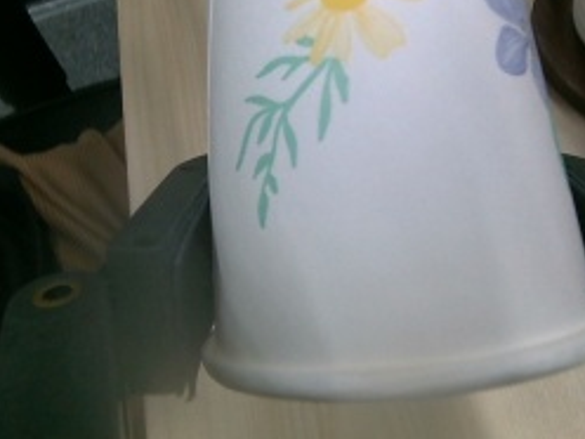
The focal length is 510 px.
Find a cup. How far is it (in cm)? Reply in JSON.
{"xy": [388, 130], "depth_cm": 5.4}
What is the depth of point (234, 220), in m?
0.062
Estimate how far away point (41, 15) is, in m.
1.249
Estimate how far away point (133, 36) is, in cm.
25.9
